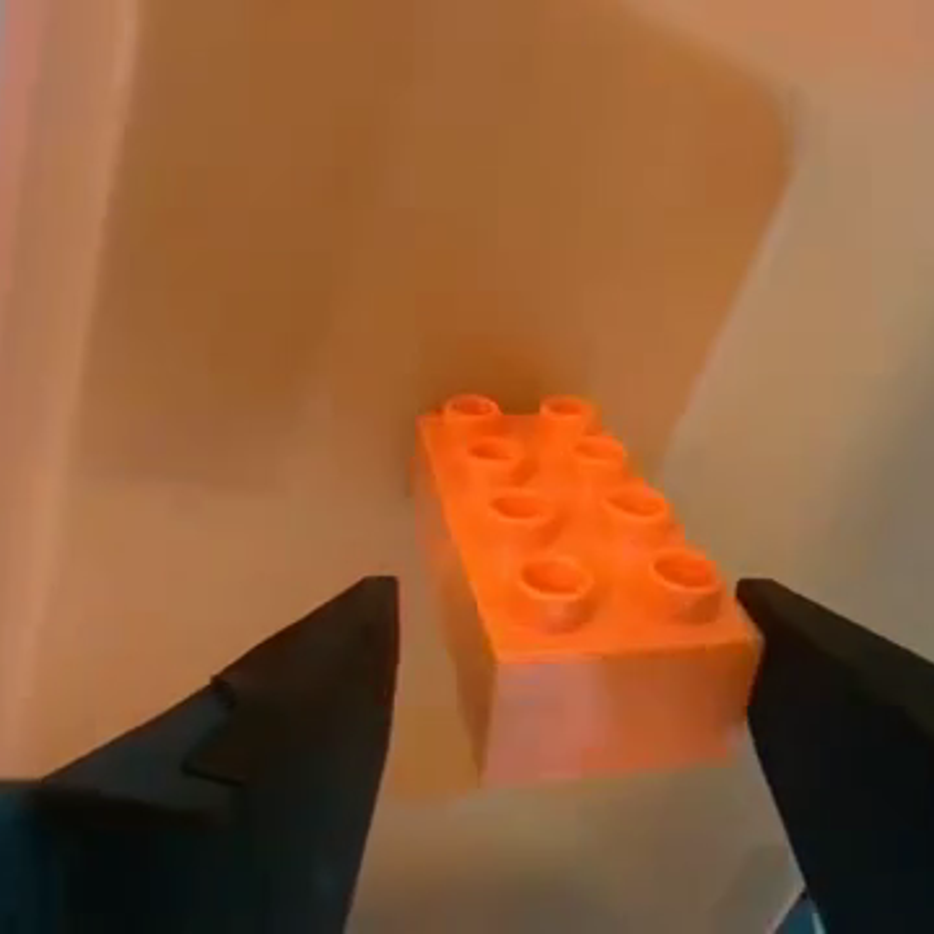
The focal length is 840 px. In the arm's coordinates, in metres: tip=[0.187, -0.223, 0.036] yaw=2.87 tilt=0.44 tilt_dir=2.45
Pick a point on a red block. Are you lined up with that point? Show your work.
Red block: pixel (574, 585)
Spot straight below the gripper: (581, 621)
Offset right in the image: about -0.006 m
Offset up in the image: about 0.013 m
Image right, in the arm's axes = (cos(yaw), sin(yaw)) = (cos(2.87), sin(2.87)) = (-0.963, 0.268)
Image up, in the arm's axes = (-sin(yaw), cos(yaw)) = (-0.268, -0.963)
Move = offset right * image right + offset up * image up = -0.006 * (-0.963, 0.268) + 0.013 * (-0.268, -0.963) = (0.002, -0.014) m
Goal = tip + move = (0.187, -0.223) + (0.002, -0.014) = (0.189, -0.237) m
Length of the move = sqrt(0.002^2 + (-0.014)^2) = 0.014 m
Lined up (within 0.02 m)? 0.014 < 0.02, so yes
